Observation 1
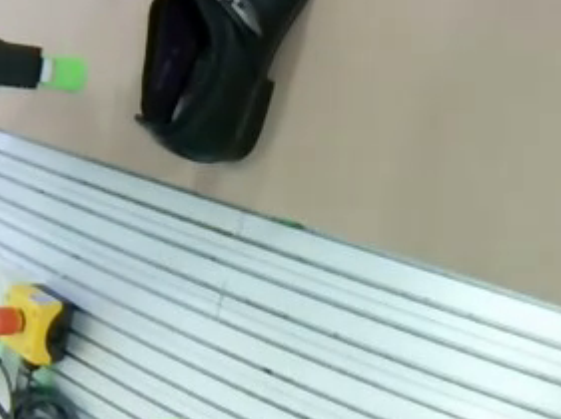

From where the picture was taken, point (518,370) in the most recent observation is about 591 millimeters away.
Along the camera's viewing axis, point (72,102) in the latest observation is 708 millimeters out.
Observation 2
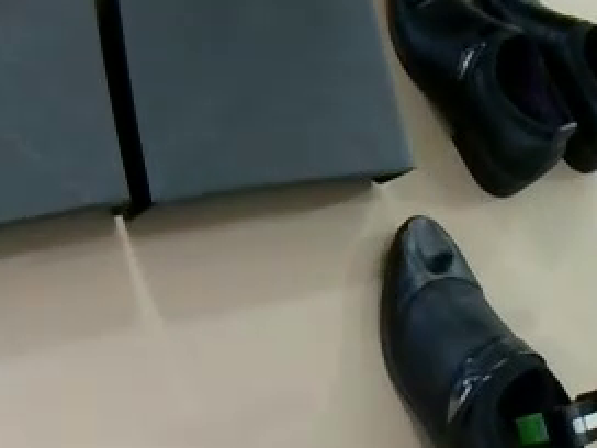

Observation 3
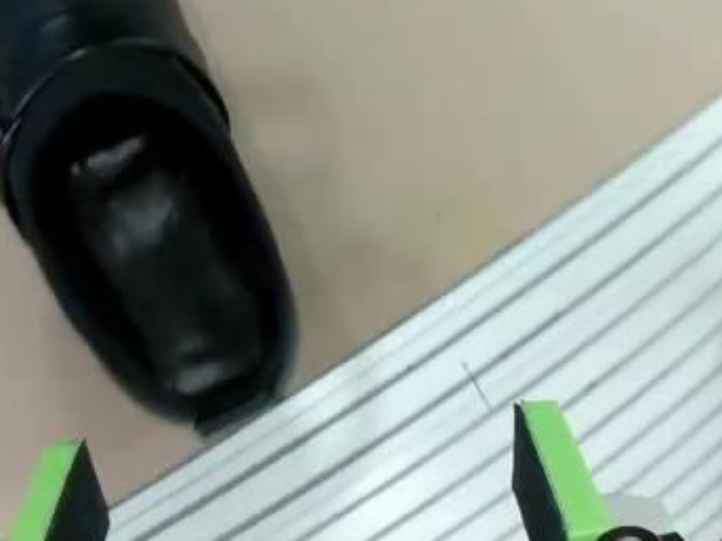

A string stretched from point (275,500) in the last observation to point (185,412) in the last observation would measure 278 millimeters.
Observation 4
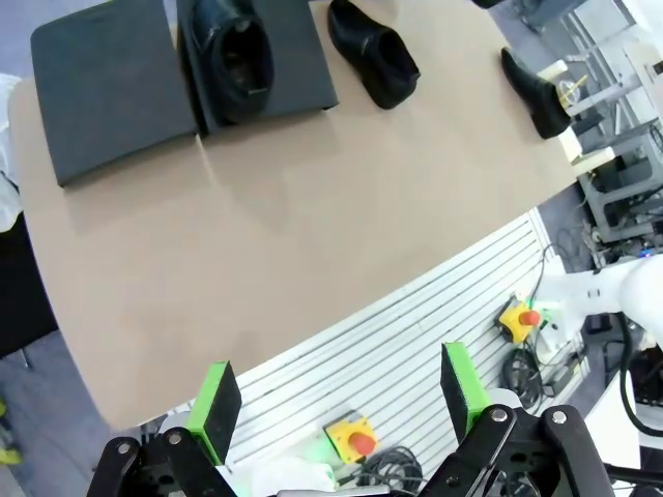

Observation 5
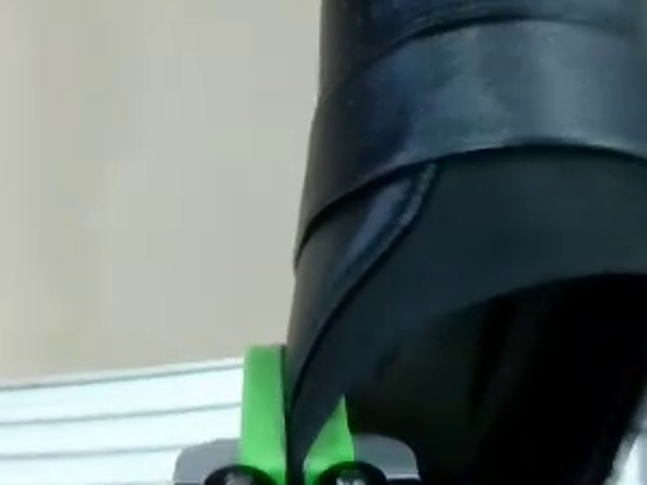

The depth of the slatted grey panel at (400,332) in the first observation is 652 millimeters.
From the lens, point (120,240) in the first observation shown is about 848 millimeters away.
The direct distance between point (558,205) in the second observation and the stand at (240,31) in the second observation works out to 366 millimeters.
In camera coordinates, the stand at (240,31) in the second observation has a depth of 579 millimeters.
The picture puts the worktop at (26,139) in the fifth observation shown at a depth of 406 millimeters.
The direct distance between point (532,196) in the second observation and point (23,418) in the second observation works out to 502 millimeters.
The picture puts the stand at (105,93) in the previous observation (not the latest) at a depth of 415 millimeters.
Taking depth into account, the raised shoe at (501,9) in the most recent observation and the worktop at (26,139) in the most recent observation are 352 millimeters apart.
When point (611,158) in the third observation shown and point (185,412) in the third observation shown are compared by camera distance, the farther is point (611,158) in the third observation shown.
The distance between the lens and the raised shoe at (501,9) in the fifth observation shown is 109 millimeters.
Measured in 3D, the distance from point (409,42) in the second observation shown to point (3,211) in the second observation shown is 432 millimeters.
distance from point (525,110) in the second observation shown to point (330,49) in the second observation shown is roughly 203 millimeters
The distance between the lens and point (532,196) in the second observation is 743 millimeters.
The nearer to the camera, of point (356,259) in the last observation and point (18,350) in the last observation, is point (356,259) in the last observation.
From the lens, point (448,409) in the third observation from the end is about 497 millimeters away.
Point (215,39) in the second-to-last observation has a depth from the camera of 401 millimeters.
